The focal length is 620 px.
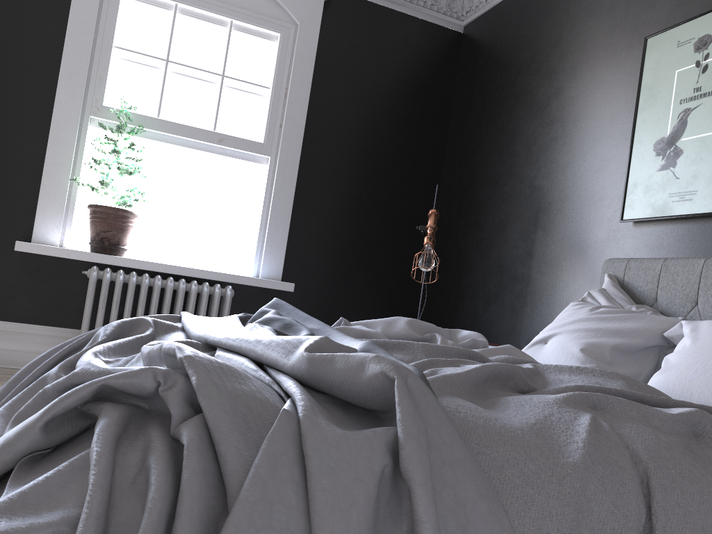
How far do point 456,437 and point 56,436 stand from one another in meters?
0.66

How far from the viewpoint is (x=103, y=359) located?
5.13 feet

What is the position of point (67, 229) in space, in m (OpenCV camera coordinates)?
(-2.10, -0.36, 4.49)

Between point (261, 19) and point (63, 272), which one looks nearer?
point (63, 272)

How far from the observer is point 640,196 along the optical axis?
340 centimetres

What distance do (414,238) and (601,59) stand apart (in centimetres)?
224

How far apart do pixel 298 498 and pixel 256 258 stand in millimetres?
4207

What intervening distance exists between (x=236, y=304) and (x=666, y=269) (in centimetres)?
323

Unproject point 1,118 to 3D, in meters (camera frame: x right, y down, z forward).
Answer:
(-2.54, -1.15, 4.41)

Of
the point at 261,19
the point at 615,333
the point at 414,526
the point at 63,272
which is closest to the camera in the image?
the point at 414,526

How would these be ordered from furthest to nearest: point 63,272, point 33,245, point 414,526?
1. point 63,272
2. point 33,245
3. point 414,526

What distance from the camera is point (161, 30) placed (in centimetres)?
471

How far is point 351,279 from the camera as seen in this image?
17.7ft

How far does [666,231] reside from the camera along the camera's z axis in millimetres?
3263

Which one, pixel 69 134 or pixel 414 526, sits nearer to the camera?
pixel 414 526

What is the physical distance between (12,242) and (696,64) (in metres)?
4.51

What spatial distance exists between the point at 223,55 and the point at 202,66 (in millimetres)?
194

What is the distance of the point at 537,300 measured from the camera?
416cm

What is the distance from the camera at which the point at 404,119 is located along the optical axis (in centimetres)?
556

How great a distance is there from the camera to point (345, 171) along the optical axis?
17.6ft

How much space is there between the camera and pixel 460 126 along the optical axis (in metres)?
5.53

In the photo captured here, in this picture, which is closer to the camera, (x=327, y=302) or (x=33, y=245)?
(x=33, y=245)

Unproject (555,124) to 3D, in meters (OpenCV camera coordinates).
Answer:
(1.38, -1.07, 4.27)
